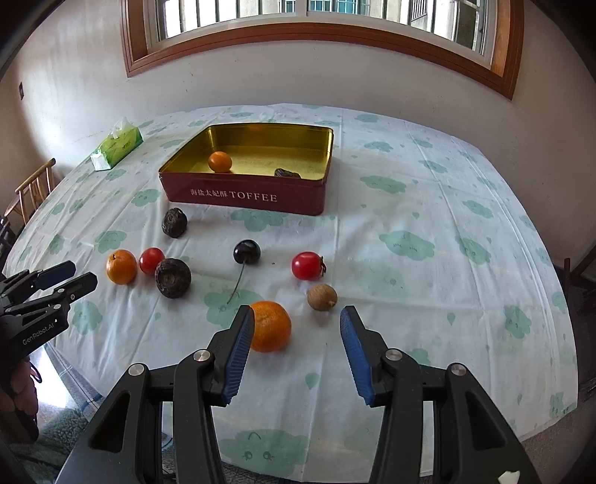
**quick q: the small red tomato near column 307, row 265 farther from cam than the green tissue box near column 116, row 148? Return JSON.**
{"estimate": false}

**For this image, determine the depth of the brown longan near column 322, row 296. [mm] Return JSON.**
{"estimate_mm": 190}

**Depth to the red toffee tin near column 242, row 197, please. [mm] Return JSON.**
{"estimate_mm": 275}

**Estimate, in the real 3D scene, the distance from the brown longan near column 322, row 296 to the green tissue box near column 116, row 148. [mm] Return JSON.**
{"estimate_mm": 587}

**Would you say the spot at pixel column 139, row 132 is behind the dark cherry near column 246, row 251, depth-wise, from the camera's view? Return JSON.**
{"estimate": true}

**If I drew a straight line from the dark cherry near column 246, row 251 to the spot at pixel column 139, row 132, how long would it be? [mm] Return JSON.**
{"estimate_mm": 550}

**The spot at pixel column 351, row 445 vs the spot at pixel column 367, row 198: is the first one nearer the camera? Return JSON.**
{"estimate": true}

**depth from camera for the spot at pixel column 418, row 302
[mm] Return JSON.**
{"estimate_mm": 205}

